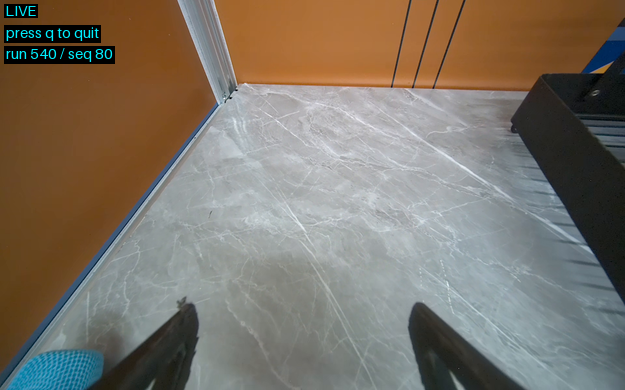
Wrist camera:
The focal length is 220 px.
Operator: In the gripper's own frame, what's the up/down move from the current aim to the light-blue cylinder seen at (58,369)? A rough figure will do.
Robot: 6 centimetres down
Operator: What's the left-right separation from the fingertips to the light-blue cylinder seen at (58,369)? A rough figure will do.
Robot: 15 centimetres to the left
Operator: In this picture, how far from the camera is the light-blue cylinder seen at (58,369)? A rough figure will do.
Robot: 13 centimetres
